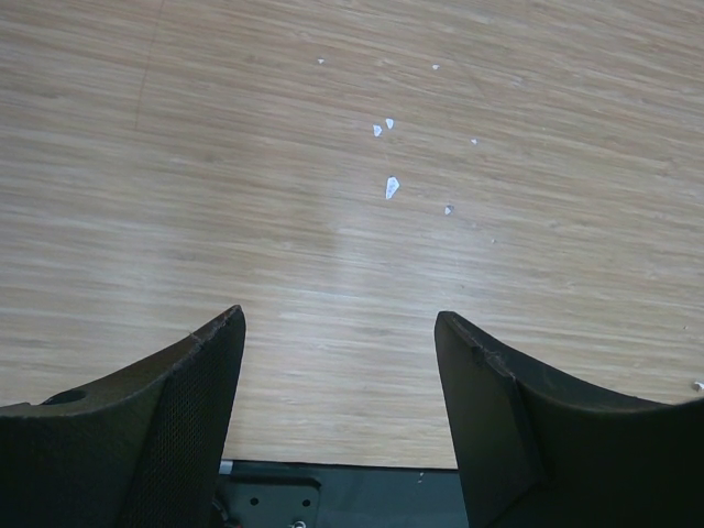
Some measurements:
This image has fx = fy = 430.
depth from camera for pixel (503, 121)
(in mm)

roughly 320 mm

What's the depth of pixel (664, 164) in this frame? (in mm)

roughly 349 mm

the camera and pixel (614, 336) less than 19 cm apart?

no

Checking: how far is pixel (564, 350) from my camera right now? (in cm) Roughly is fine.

roughly 36 cm

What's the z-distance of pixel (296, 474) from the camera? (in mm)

roughly 341 mm

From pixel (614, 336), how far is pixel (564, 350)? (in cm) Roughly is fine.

roughly 5 cm

